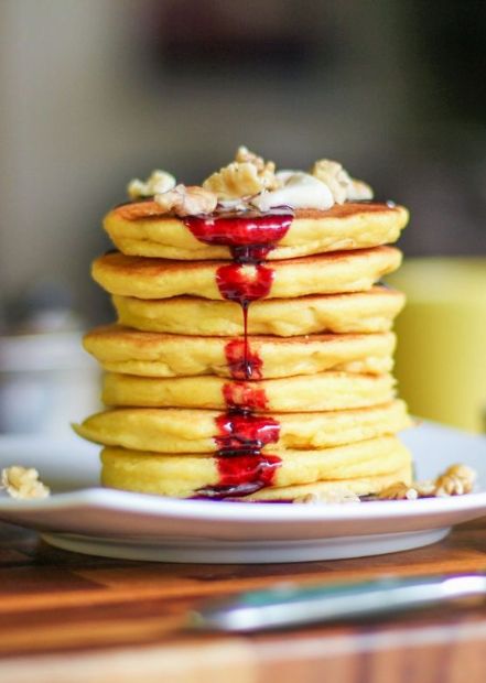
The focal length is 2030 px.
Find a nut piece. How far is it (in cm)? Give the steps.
Location: (243, 176)
Endpoints: (204, 187), (274, 167)
Size in the image = √((274 - 204)² + (187 - 167)²) = 73 px
Real size ≈ 2.4 cm
Depth = focal length × real size / size in the image = 2030 × 2.4 / 73 = 66.7 cm
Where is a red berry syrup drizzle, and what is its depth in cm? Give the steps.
Location: (239, 355)
Endpoints: (239, 496), (244, 212)
Size in the image = √((244 - 239)² + (496 - 212)²) = 284 px
Real size ≈ 9.0 cm
Depth = focal length × real size / size in the image = 2030 × 9.0 / 284 = 64.3 cm
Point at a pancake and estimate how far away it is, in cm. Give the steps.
Location: (213, 427)
Endpoints: (77, 431), (408, 424)
Size in the image = √((408 - 77)² + (431 - 424)²) = 331 px
Real size ≈ 10.6 cm
Depth = focal length × real size / size in the image = 2030 × 10.6 / 331 = 65.0 cm
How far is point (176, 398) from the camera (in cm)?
65.5
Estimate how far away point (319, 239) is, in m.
0.652
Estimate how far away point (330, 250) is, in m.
0.661
